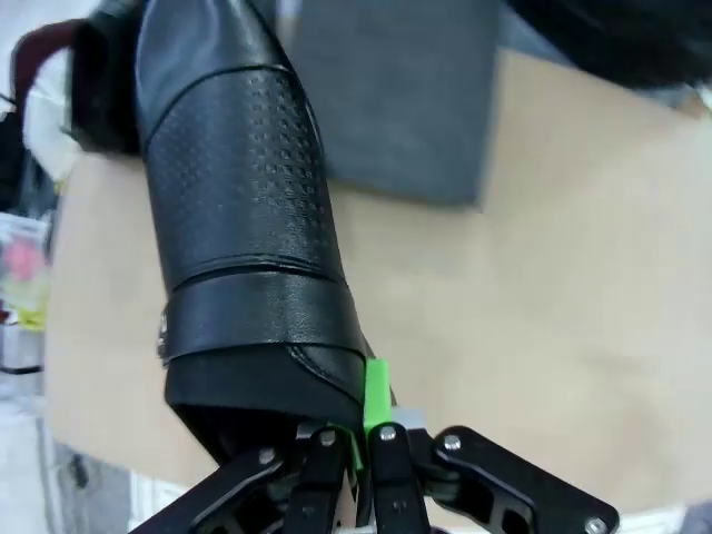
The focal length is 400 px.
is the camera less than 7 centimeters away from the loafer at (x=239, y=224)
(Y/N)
N.

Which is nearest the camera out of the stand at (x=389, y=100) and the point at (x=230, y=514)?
The point at (x=230, y=514).

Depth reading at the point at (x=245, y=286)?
11 centimeters.

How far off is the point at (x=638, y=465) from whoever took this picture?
41 centimeters.

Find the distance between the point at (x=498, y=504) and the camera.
9 centimeters.

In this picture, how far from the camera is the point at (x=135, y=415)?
42 centimeters.

